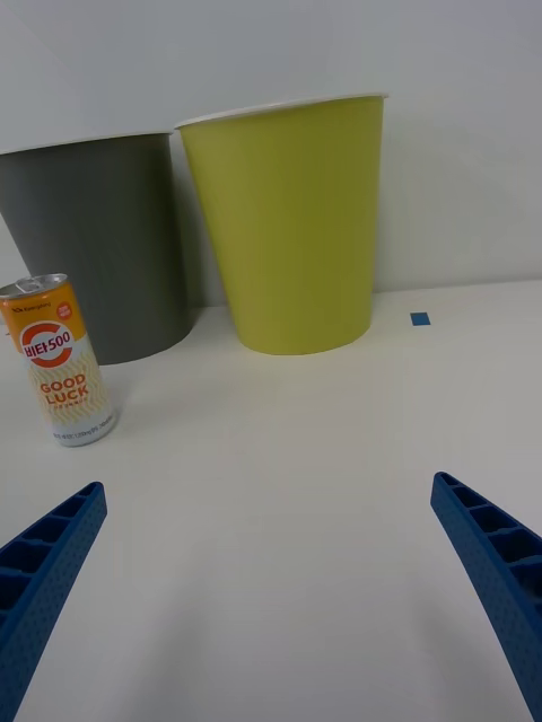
<question>Locate a can with one point.</question>
<answer>(x=58, y=359)</answer>
<question>Where in the image can you see the gray bin?</question>
<answer>(x=107, y=243)</answer>
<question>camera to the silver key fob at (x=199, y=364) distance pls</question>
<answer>Silver key fob not found</answer>
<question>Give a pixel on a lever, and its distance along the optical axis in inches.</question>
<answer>Lever not visible</answer>
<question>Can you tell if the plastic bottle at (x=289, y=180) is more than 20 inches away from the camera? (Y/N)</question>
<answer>Not found</answer>
